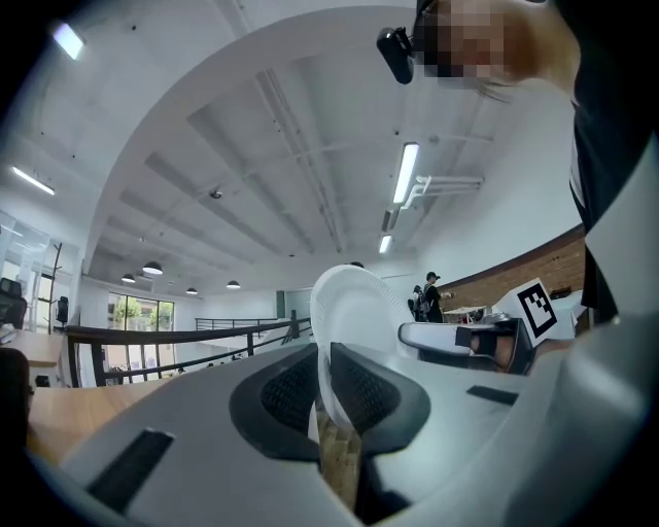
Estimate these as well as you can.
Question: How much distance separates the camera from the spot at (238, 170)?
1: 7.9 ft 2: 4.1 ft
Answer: 1

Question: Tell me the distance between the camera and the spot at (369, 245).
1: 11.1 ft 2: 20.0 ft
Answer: 2

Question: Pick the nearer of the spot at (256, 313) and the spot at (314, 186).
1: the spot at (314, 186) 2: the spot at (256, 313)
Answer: 1

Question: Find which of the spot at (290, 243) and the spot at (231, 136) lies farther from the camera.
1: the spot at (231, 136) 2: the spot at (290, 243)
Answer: 2

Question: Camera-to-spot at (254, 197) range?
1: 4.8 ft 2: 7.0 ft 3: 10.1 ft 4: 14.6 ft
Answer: 3

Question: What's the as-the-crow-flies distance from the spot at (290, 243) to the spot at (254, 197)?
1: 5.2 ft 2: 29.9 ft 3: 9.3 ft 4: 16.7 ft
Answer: 3

